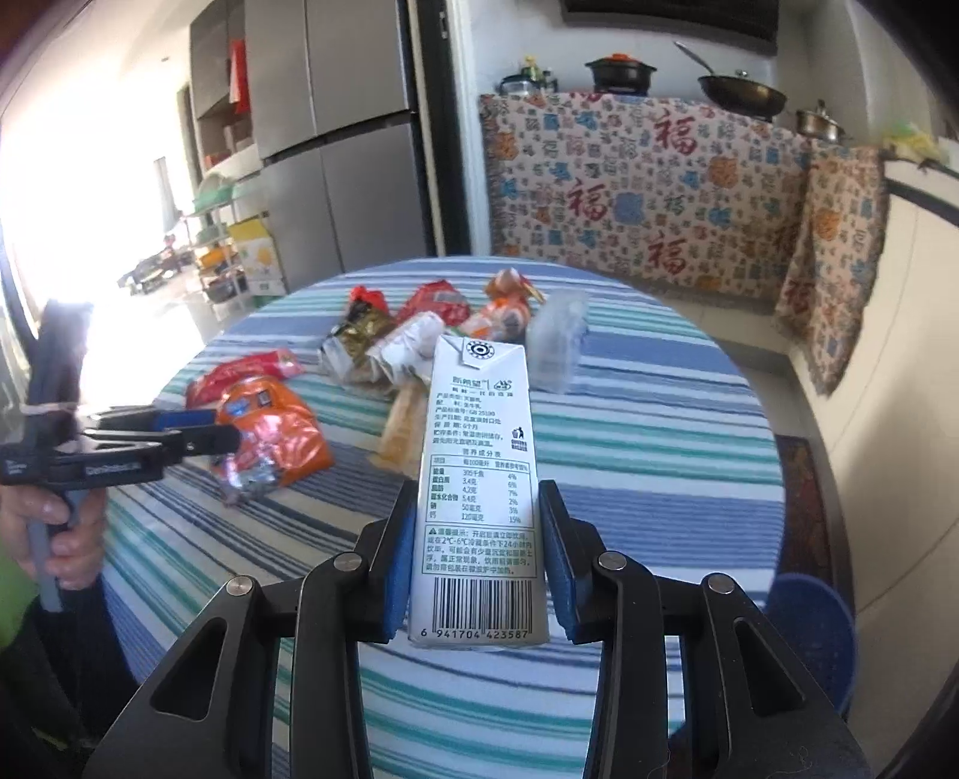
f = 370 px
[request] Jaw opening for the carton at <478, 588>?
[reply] 3.6 cm
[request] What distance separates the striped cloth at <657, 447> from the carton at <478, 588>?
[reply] 17.2 cm
